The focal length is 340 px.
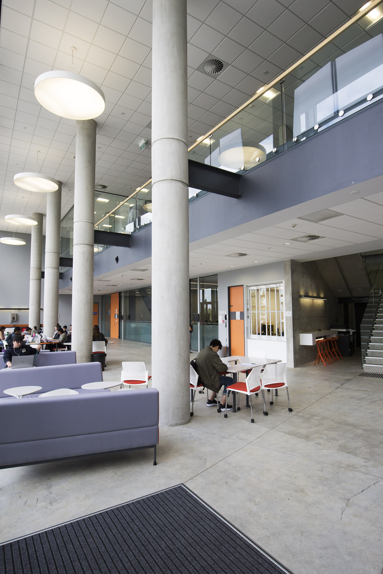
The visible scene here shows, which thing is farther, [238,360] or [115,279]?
[115,279]

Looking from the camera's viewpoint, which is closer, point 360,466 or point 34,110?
point 360,466

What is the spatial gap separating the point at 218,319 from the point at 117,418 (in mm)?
10593

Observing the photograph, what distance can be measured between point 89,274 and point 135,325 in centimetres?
1326

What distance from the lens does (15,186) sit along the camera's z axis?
14.9 meters

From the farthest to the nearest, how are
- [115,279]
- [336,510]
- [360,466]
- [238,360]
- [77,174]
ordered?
1. [115,279]
2. [77,174]
3. [238,360]
4. [360,466]
5. [336,510]

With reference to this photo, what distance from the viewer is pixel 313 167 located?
5.32 metres

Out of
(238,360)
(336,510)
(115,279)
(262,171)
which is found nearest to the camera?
(336,510)

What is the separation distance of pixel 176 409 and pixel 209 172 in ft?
13.9

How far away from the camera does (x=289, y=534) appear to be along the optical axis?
258cm

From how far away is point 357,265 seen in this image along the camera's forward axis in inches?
487

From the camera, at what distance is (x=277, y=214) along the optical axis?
19.9 ft

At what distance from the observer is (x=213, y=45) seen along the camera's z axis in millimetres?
6727

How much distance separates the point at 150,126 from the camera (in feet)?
31.1

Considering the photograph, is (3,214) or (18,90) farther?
(3,214)

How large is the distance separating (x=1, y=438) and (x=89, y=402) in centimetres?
83

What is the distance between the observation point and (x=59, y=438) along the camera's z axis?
3540mm

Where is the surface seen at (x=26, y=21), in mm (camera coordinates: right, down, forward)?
(-2945, -4763, 6211)

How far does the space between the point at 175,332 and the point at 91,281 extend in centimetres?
542

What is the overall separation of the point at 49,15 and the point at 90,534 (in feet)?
25.2

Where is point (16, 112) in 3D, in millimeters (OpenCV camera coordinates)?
(-4614, -4613, 9204)

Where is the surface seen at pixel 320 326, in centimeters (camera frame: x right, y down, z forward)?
(492, 151, 1276)

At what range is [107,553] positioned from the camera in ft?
7.99
